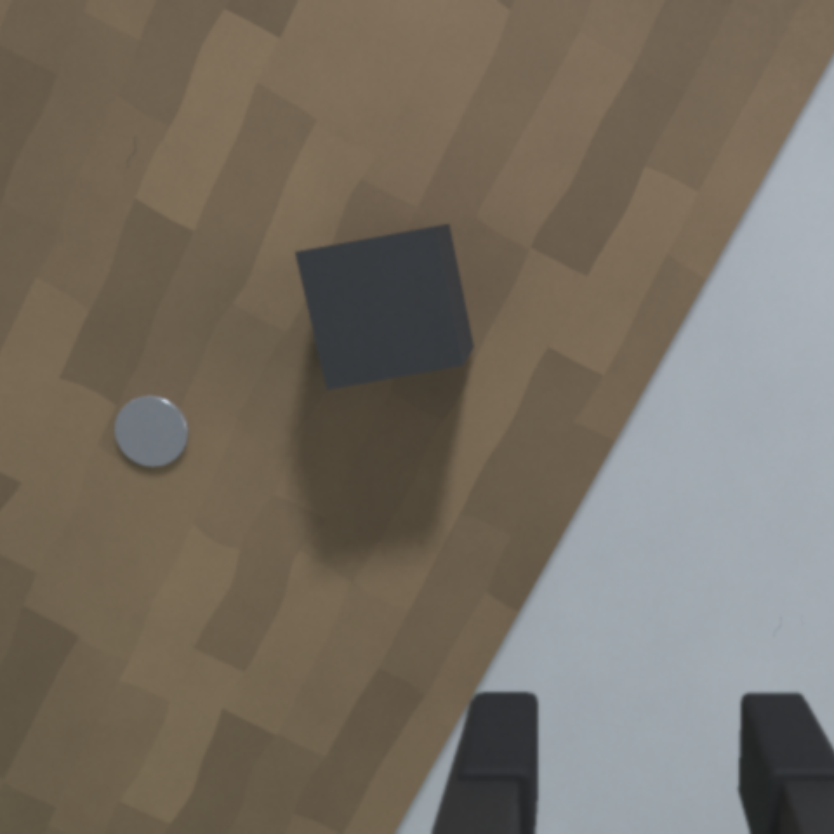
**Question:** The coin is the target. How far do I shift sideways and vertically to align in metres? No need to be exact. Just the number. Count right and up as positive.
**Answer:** [-0.13, 0.03]

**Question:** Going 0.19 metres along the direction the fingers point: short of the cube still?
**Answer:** No.

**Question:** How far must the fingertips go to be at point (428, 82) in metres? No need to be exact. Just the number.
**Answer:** 0.18

